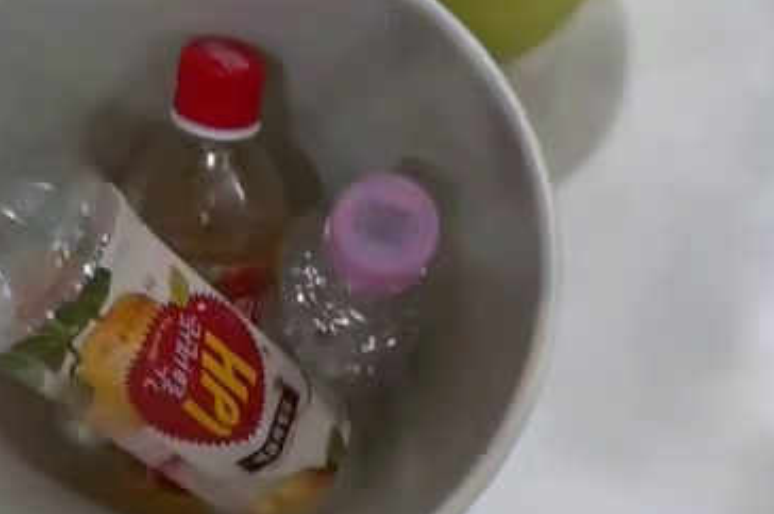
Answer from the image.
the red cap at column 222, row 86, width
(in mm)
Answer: 29 mm.
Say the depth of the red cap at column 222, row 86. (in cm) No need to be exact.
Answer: 28 cm.
